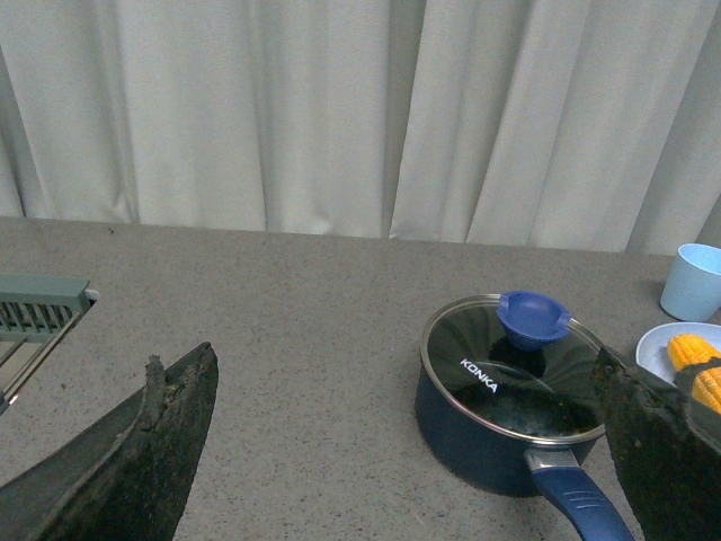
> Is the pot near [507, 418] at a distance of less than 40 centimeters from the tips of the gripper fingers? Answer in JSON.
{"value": true}
